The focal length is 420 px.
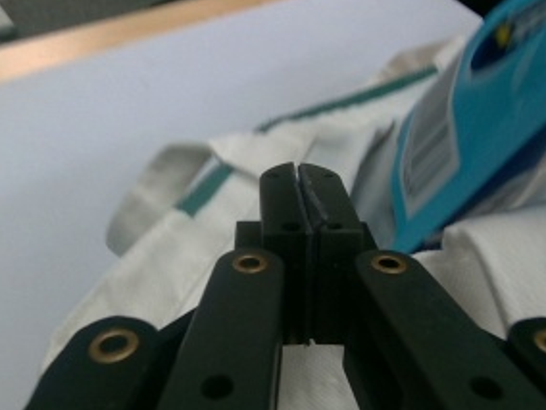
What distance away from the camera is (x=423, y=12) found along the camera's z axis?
0.508m

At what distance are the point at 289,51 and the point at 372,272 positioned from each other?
36.6cm

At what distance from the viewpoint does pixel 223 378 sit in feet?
0.178

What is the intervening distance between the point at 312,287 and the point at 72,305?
0.186 m

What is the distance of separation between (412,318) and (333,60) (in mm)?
384

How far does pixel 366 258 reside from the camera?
78mm

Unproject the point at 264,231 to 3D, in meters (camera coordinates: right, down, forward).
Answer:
(-0.002, 0.006, 0.086)

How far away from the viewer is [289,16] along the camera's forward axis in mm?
437

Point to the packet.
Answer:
(523, 85)

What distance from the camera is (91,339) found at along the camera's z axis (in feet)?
0.197

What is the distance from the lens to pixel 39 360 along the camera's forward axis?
20.8 cm

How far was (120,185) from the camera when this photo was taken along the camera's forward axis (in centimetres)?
27.7

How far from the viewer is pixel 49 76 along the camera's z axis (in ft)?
1.046

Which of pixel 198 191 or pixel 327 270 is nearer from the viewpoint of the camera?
pixel 327 270

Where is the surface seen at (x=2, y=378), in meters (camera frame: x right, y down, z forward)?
(-0.132, 0.085, 0.200)

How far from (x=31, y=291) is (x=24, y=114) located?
137 mm

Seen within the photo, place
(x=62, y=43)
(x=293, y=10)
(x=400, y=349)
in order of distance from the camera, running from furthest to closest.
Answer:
(x=293, y=10), (x=62, y=43), (x=400, y=349)

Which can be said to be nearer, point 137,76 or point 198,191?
point 198,191
